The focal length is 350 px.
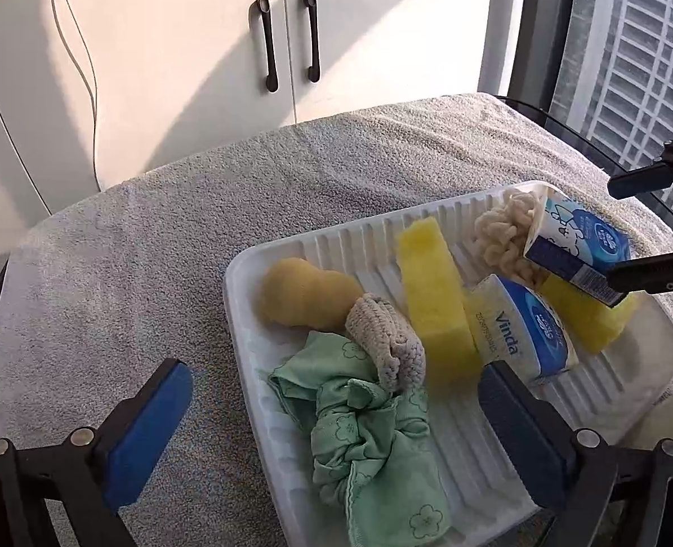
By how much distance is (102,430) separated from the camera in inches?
2.60

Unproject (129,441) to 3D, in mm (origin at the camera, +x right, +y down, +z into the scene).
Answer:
(-50, 41, 66)

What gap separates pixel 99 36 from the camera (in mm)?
250

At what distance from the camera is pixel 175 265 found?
0.245 metres

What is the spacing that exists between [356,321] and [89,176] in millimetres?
415

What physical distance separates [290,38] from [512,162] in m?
0.313

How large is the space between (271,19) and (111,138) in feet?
0.824

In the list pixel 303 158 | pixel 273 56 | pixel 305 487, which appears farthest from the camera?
pixel 273 56

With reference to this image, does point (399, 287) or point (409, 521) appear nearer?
point (409, 521)

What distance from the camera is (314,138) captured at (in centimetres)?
35.7

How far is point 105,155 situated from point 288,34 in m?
0.284

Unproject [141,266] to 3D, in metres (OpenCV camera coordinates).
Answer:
(-0.154, -0.005, 0.243)

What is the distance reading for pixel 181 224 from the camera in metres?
0.274

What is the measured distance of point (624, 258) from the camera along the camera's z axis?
164mm

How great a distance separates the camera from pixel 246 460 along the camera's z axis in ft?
0.522

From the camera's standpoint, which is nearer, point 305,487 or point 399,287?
point 305,487

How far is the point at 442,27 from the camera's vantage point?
17.58 inches

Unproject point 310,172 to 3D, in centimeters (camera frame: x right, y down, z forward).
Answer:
(-2.5, -9.4, 31.4)

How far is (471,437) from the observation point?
0.530 ft

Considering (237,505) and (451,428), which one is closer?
(237,505)

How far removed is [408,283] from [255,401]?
90 millimetres

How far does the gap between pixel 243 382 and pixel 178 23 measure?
0.389 m

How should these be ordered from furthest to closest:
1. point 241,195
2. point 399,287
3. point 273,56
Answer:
point 273,56, point 241,195, point 399,287
